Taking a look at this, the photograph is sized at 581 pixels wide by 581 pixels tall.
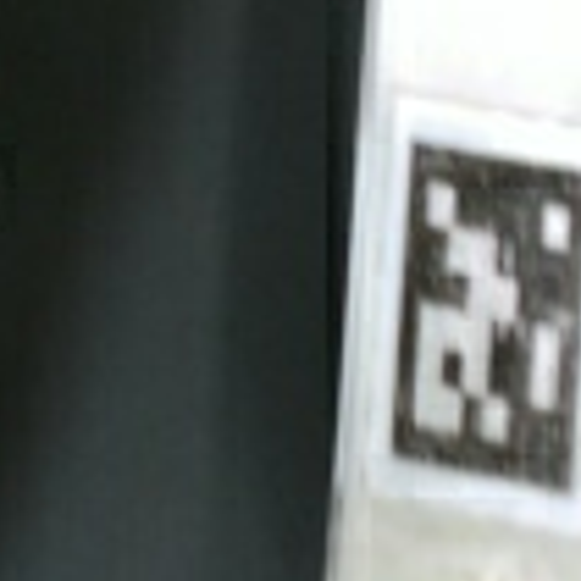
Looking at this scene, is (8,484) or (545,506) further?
(8,484)

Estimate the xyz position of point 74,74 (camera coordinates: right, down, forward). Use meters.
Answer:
(-0.031, -0.017, 0.126)

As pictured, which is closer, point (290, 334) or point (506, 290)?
point (506, 290)

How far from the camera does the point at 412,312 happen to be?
0.094m

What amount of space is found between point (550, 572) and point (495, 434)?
1.0 cm

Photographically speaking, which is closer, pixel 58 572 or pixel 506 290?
pixel 506 290

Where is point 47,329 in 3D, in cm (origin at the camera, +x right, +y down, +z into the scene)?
(-3.5, 0.3, 12.4)

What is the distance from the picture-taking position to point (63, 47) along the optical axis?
4.95 inches

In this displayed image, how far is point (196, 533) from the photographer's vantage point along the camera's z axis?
123 millimetres

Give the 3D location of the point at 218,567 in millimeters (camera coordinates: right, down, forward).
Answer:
(-10, 22, 123)

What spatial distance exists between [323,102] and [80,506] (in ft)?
0.155

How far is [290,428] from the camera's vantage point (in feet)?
0.405

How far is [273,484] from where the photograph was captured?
0.404 ft

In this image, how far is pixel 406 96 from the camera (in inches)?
3.74

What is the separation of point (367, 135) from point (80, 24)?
0.161 ft

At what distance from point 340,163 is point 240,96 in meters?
0.015

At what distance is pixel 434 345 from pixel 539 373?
0.011 meters

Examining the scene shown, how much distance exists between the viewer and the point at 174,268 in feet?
0.408

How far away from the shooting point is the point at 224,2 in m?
0.126

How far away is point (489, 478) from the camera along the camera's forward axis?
9.3cm
